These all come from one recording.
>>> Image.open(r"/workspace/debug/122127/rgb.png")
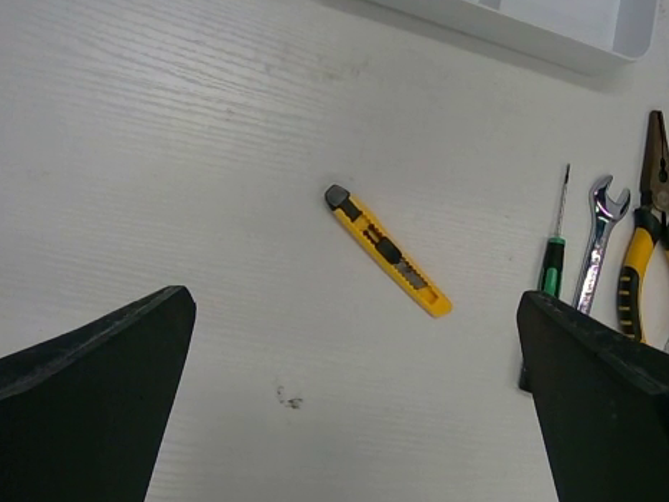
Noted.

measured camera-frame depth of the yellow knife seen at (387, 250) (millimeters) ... 318
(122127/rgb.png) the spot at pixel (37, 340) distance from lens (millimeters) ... 290
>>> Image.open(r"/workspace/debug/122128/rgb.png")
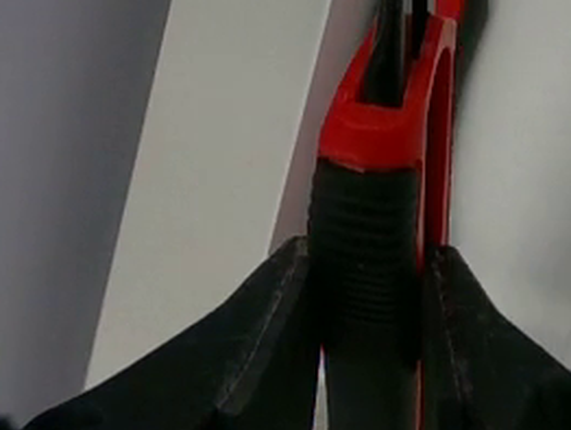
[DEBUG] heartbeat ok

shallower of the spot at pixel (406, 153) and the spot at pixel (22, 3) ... spot at pixel (406, 153)
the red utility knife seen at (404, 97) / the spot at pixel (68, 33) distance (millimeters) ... 248
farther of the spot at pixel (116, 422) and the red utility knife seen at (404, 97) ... red utility knife seen at (404, 97)
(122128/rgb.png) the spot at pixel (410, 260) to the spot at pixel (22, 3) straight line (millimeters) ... 239
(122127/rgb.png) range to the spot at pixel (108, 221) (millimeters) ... 295
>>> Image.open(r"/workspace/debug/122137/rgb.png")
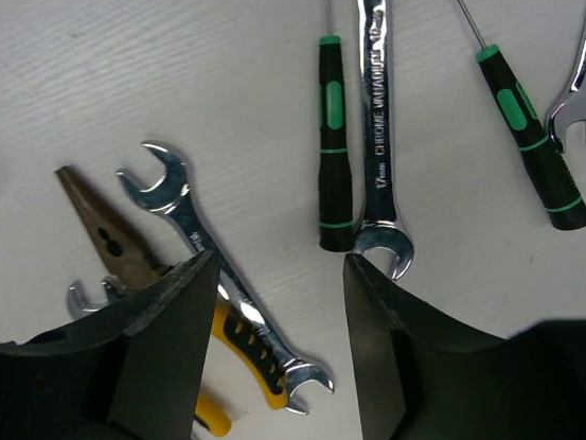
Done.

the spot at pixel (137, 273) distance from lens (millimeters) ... 203
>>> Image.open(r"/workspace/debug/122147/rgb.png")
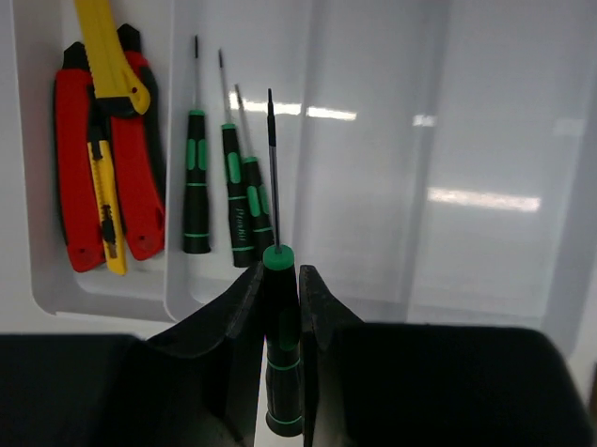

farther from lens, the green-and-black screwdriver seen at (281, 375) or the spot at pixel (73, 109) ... spot at pixel (73, 109)
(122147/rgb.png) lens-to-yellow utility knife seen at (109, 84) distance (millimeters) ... 230
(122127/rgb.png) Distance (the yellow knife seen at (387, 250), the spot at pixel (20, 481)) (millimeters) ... 249
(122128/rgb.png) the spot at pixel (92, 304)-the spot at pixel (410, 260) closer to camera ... spot at pixel (410, 260)
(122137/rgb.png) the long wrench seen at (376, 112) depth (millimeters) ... 191
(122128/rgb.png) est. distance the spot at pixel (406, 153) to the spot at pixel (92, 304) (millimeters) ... 294
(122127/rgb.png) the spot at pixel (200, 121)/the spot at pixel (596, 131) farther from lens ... spot at pixel (596, 131)
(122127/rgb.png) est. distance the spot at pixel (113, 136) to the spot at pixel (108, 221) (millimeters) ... 44
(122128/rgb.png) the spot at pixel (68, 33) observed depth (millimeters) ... 343
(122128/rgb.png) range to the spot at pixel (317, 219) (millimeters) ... 125
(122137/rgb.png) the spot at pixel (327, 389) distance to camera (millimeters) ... 239
